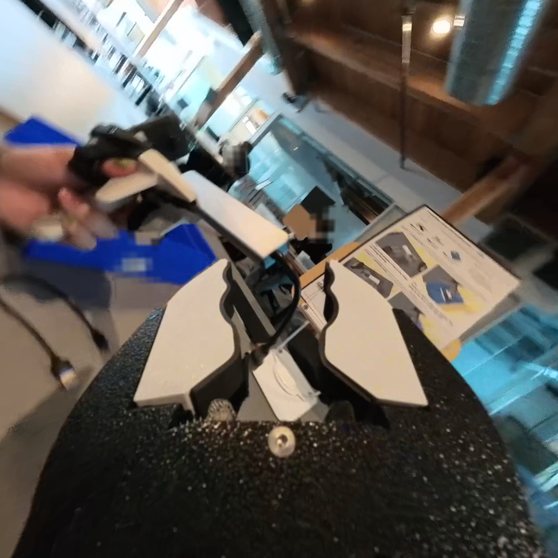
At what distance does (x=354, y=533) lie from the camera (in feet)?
0.127

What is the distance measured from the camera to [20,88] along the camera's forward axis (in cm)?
55.6

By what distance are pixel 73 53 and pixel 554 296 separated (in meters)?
4.875

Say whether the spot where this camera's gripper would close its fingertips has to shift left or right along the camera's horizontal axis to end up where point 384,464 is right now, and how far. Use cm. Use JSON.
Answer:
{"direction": "right", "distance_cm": 2.1}

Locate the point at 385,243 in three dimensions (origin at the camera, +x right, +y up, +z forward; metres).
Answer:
(0.269, 0.091, 0.590)

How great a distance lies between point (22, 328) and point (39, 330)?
13 mm

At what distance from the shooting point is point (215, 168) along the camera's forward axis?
10.895 ft

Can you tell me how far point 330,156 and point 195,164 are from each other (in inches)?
107.58

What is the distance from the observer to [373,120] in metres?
4.353

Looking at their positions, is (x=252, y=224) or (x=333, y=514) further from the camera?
(x=252, y=224)

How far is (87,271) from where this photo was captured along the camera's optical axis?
359 millimetres

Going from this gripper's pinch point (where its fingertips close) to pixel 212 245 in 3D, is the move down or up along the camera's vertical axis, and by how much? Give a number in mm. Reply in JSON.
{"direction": "up", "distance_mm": 115}

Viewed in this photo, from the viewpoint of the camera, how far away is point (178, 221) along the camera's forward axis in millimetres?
215

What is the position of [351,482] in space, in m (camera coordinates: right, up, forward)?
(0.014, -0.038, 0.044)

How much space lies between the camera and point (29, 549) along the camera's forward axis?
39 millimetres

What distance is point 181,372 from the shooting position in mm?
68

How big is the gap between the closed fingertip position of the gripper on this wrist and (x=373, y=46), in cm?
463.0

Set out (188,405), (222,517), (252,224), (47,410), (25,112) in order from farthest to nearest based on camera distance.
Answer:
(25,112), (47,410), (252,224), (188,405), (222,517)

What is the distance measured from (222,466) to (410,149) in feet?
16.272

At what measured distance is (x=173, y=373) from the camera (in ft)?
0.221

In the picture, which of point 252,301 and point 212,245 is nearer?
point 252,301

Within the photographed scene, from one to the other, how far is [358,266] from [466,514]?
1.854 ft

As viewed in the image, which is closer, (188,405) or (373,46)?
(188,405)

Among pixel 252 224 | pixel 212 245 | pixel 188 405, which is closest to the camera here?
pixel 188 405

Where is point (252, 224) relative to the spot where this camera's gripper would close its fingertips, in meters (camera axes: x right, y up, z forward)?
(-0.018, 0.028, 0.018)

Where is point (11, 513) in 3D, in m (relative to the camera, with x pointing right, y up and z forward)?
(-0.188, -0.165, 0.164)

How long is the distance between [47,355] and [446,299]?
67.6cm
